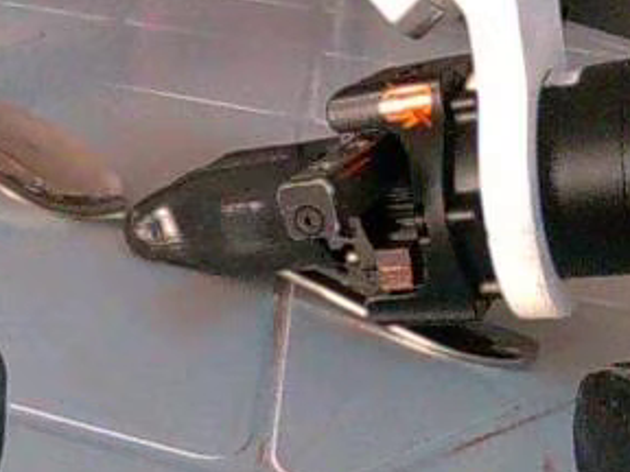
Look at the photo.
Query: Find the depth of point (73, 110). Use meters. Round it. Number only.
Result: 0.34
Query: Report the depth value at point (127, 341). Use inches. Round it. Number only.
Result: 8
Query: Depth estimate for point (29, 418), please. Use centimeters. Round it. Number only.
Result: 18
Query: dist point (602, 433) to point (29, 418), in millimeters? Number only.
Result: 121
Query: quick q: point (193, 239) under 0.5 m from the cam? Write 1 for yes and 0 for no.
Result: 1
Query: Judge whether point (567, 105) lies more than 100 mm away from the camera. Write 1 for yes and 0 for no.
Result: 1
